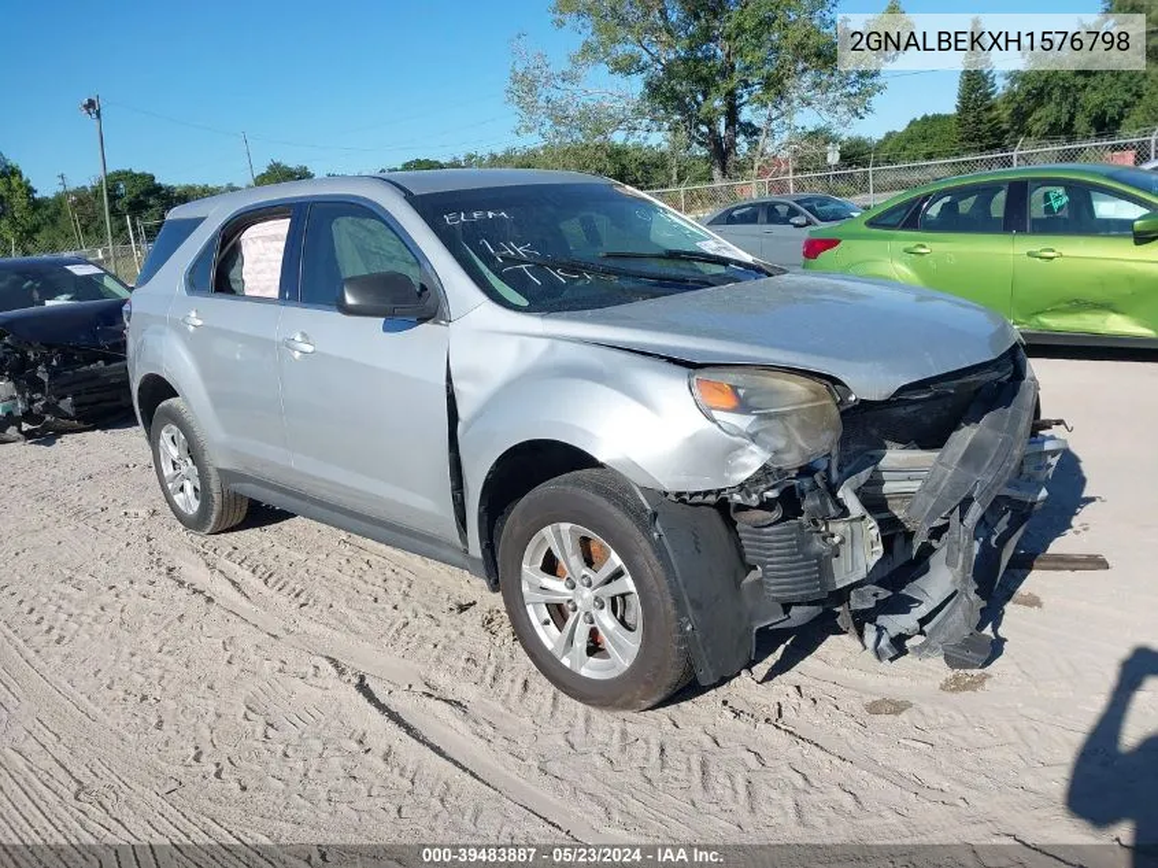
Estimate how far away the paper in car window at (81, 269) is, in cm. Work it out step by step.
Edges: (67, 269), (102, 269)
Physical span ≈ 37.4 cm
Span in the image = 102 − 67 = 35 px
Focal length ≈ 990 px
Distance = focal length × physical span ÷ span in the image = 990 × 37.4 ÷ 35 = 1057.9 cm
